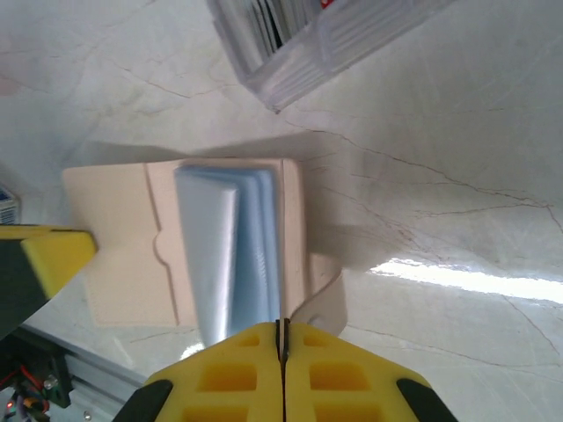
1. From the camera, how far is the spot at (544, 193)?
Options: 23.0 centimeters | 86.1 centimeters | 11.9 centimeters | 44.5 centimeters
11.9 centimeters
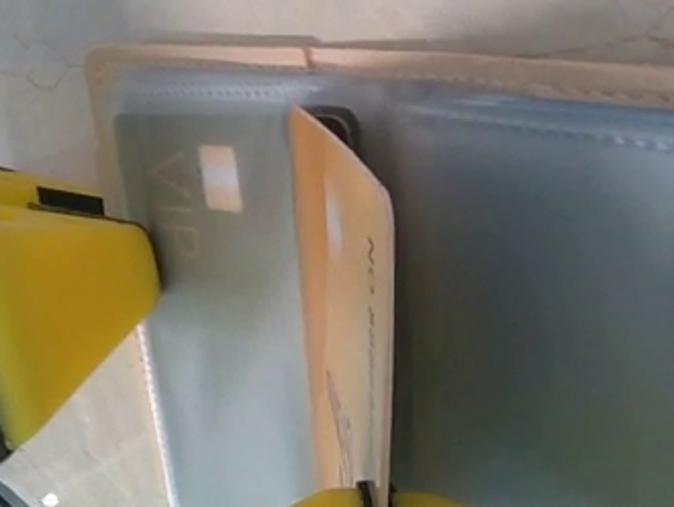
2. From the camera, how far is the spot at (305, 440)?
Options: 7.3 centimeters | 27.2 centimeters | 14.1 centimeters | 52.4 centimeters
14.1 centimeters
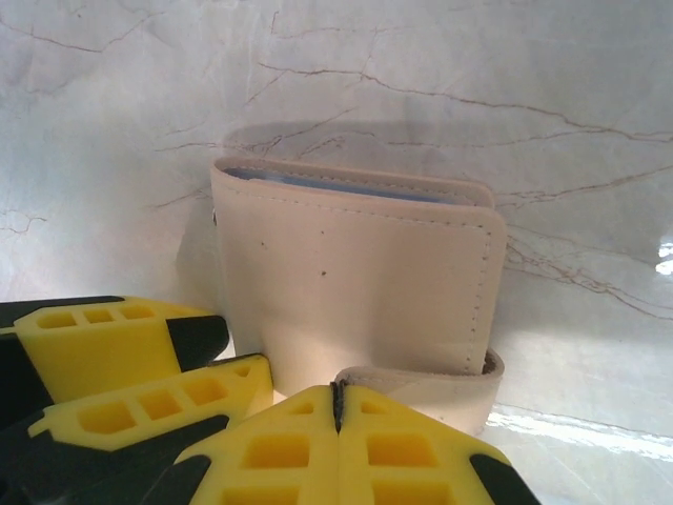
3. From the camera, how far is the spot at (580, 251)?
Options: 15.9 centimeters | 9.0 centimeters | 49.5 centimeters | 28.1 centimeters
9.0 centimeters
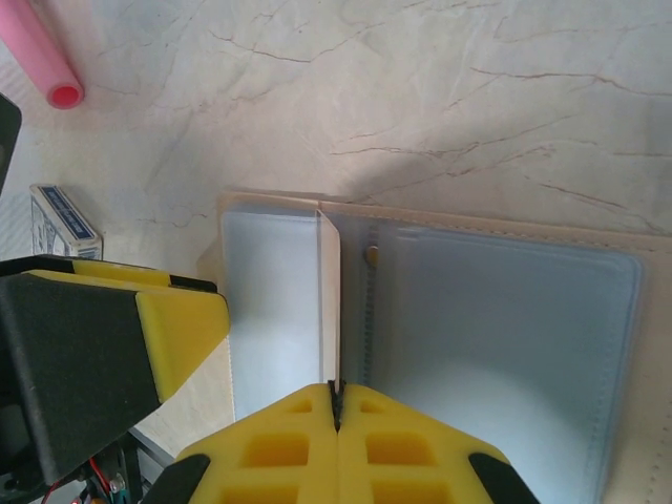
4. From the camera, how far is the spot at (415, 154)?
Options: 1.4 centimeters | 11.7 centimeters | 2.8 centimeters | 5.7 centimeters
11.7 centimeters
